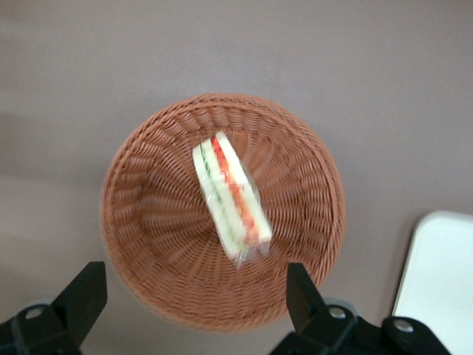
### Is the round reddish-brown basket at (149, 213) or the sandwich located closer to the gripper's fingertips?
A) the round reddish-brown basket B) the sandwich
B

### Given that the sandwich won't move, must the cream tray at (441, 284) go left or right to reach it?
A) right B) left
B

### From the round reddish-brown basket at (149, 213), is the cream tray at (441, 284) down or up in the frame?
A) up B) down
B

